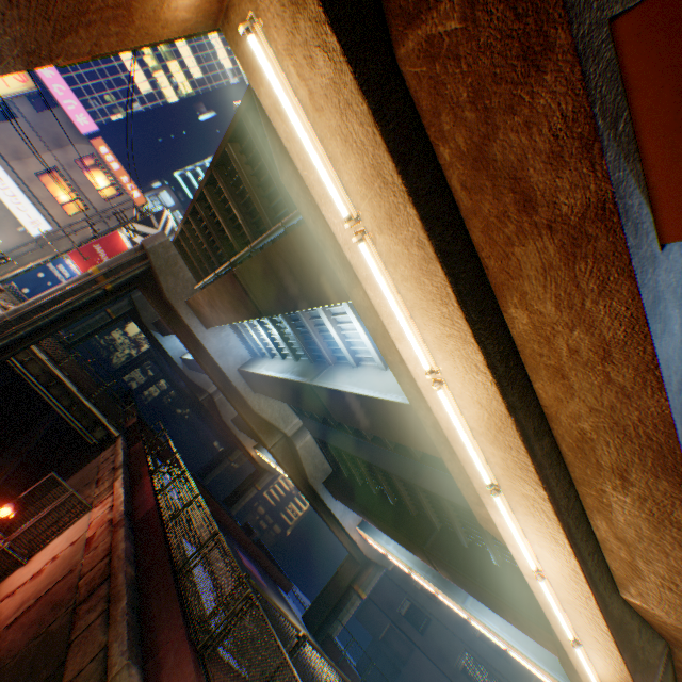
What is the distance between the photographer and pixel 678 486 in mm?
4156

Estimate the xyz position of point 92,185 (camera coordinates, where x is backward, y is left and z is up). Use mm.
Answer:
(-28656, 20910, 13030)

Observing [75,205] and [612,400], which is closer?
[612,400]

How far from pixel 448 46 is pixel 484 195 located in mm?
1370

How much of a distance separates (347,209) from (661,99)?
9.98ft

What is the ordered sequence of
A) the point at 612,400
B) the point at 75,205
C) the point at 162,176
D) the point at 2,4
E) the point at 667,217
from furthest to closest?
the point at 162,176
the point at 75,205
the point at 612,400
the point at 667,217
the point at 2,4

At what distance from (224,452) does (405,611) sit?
4101 centimetres

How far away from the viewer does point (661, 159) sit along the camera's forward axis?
3180mm

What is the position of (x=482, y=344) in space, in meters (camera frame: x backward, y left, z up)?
(-4.22, -1.75, -0.05)

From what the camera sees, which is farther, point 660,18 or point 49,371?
point 49,371

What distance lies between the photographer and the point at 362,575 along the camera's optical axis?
29531 millimetres

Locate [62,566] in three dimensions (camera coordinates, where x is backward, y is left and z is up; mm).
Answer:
(-10836, 8855, -7162)

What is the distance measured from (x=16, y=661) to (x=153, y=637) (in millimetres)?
4500

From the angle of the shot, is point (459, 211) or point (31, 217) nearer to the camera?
point (459, 211)

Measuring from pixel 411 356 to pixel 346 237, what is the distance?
6.75 ft

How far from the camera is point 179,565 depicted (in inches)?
325

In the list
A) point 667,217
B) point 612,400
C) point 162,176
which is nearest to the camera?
point 667,217

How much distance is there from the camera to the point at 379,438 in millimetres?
17609

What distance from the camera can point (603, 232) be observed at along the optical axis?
3115 mm

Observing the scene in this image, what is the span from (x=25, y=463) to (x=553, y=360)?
3304 cm

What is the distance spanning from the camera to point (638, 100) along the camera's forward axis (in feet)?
10.0

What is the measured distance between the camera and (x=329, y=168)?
407 cm

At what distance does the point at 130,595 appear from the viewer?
769 cm
